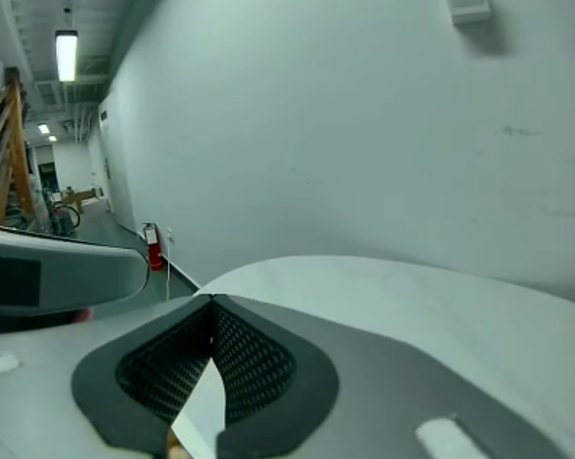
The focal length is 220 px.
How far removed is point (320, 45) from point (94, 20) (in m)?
2.368

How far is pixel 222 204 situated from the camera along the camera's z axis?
98.2cm

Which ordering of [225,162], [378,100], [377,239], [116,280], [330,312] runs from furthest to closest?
[225,162], [377,239], [378,100], [330,312], [116,280]

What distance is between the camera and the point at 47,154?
2.456m

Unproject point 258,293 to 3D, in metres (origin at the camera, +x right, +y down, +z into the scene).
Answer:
(-0.057, 0.136, 0.467)

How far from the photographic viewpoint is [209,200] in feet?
3.410

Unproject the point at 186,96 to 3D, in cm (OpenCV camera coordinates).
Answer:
(-49.1, -68.8, 90.5)

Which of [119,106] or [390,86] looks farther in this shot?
[119,106]

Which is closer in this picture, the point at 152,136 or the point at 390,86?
the point at 390,86

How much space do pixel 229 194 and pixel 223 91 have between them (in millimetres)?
443

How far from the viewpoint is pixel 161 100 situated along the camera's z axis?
1.068m

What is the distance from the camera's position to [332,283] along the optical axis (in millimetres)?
505

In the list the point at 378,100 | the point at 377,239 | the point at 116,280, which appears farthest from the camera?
the point at 377,239

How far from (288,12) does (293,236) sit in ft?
2.381

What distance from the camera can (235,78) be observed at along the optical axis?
693 mm

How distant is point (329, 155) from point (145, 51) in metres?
1.596

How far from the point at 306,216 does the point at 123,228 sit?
123.36 inches

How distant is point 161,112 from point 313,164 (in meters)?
1.123

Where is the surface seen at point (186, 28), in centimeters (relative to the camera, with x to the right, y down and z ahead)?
(-43.9, -101.2, 73.1)

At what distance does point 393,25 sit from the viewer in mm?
379

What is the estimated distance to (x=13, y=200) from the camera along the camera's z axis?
1.166 metres

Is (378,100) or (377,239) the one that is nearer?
(378,100)

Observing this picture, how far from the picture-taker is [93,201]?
10.898 feet
